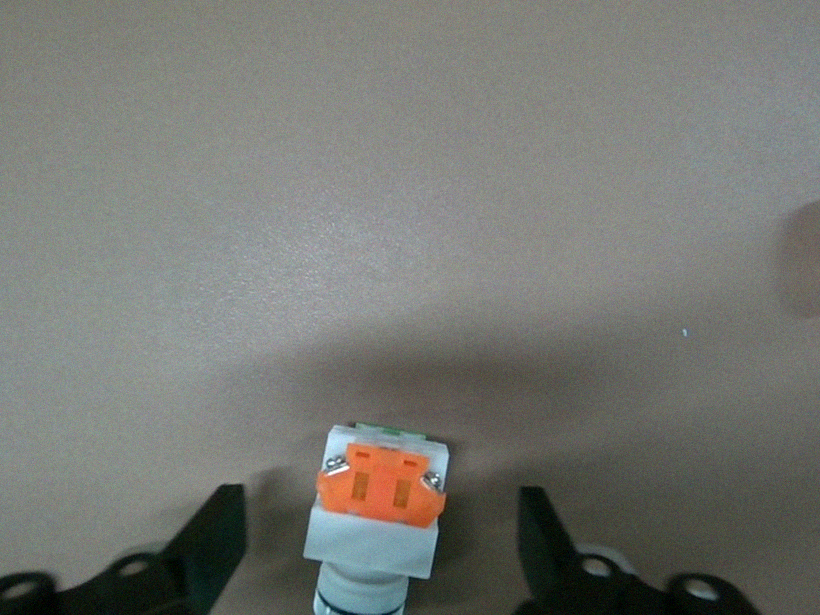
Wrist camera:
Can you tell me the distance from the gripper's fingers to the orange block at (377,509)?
About 22 millimeters.

